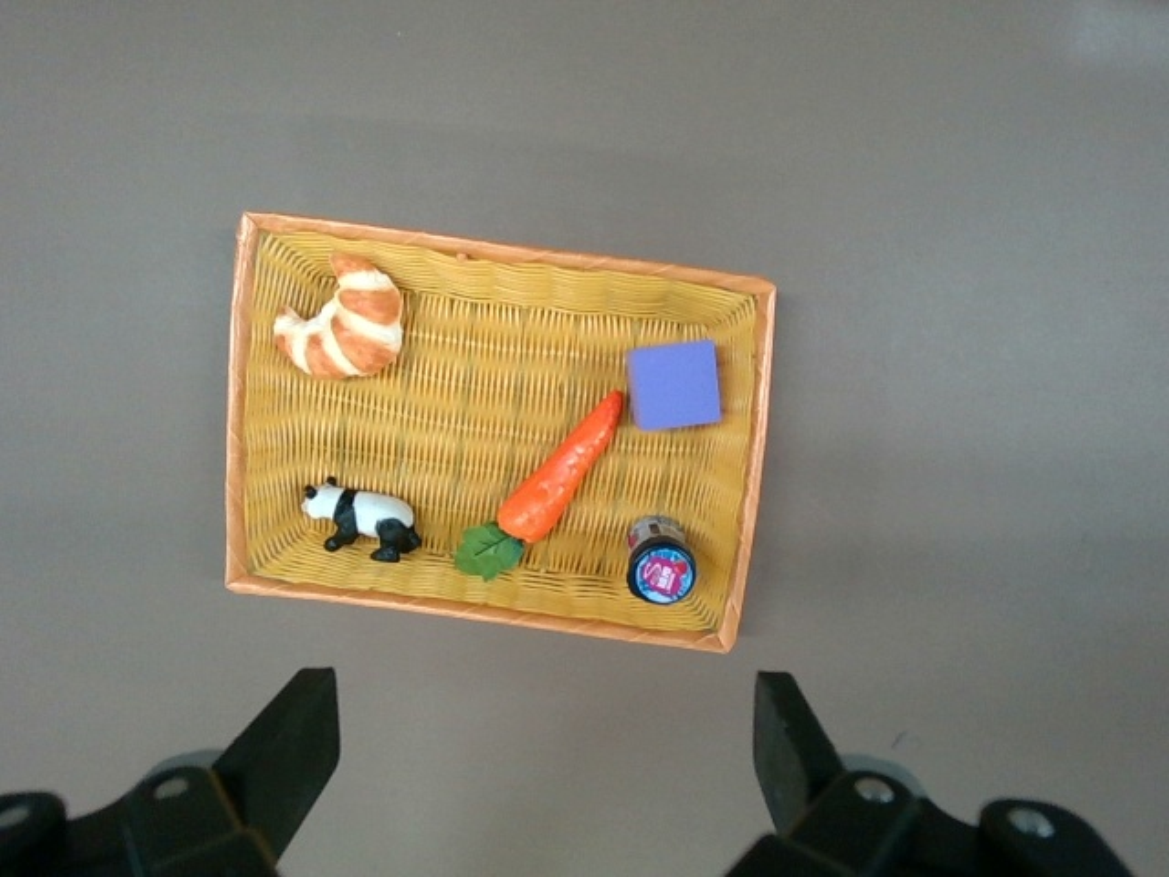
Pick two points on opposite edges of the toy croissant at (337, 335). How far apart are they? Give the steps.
Physical span ≈ 9.7 cm
Endpoints: (305, 372), (390, 278)
Apparent span = √((390 − 305)² + (372 − 278)²) = 127 px
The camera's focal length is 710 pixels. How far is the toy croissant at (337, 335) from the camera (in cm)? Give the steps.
Distance = focal length × physical span ÷ apparent span = 710 × 9.7 ÷ 127 = 54.2 cm
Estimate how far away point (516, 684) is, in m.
0.609
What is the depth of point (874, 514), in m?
0.594
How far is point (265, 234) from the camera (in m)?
0.519
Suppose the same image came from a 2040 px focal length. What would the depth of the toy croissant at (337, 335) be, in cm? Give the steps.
Distance = focal length × physical span ÷ apparent span = 2040 × 9.7 ÷ 127 = 155.8 cm
